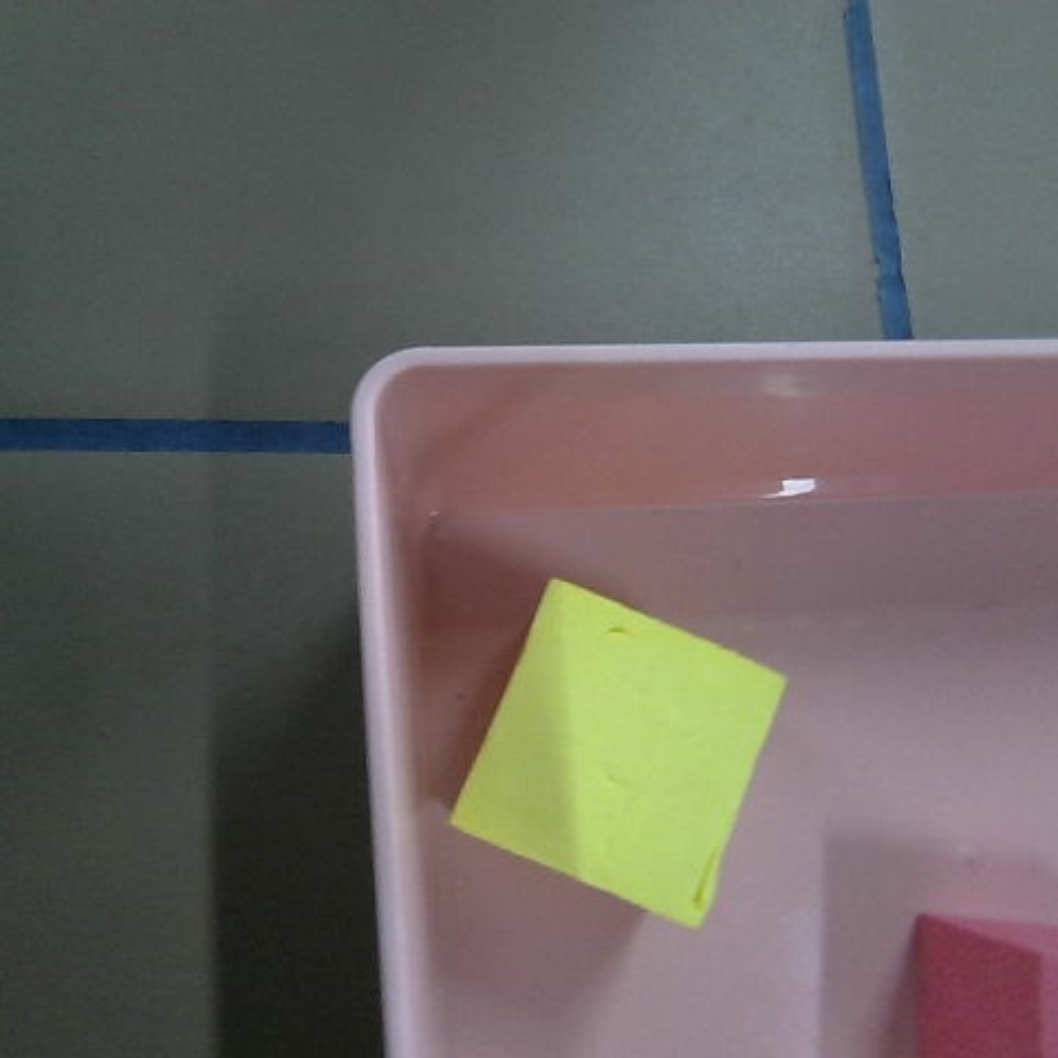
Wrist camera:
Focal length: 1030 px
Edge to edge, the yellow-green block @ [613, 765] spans 6.0 centimetres.
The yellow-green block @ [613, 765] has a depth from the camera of 23.5 centimetres.
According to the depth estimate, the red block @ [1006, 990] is 24.9 centimetres from the camera.
